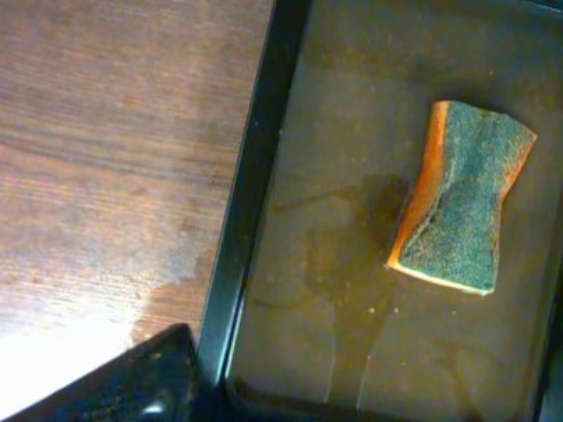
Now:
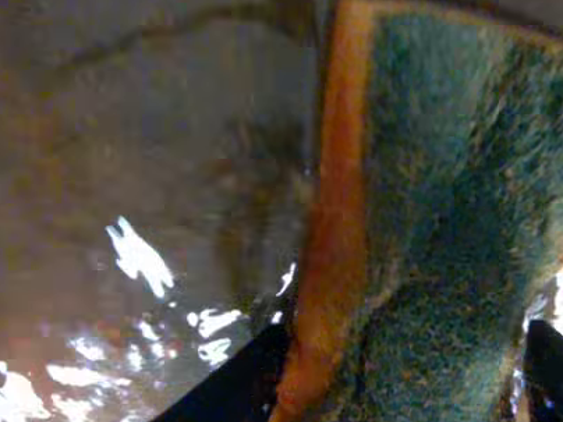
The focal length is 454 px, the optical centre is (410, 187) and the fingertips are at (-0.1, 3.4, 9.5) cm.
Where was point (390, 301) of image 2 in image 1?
[450, 187]
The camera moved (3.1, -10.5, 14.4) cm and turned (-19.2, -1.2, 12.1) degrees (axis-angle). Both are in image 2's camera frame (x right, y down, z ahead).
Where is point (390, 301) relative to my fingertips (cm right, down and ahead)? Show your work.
Same point in image 1: (450, 187)
Lens distortion: small
Corrected for the turn = (450, 187) rotated by (19.2, 1.2, -12.1) degrees = (445, 20)
Shift in y = 20 - 301 = -281 px
Pixels from centre = 20 - 187 = -167 px
Depth = (focal length * move down - pixels from centre * move ahead) / shift = (454 * (-10.5) - (-167) * 14.4) / (-281) = (-4767 - (-2404.8)) / (-281) = -2362.2 / (-281) = 8.4 cm
Right of the camera = (x - centre x) * depth / focal length = (390 - 410) * 8.4 / 454 = -0.4 cm
Down from the camera = (y - centre y) * depth / focal length = (301 - 187) * 8.4 / 454 = 2.1 cm
From the fingertips = (right, down, depth) - fingertips = (-0.4, 2.1, 8.4) - (-0.1, 3.4, 9.5) = (-0.3, -1.3, -1.1) cm
Between the fingers? maybe
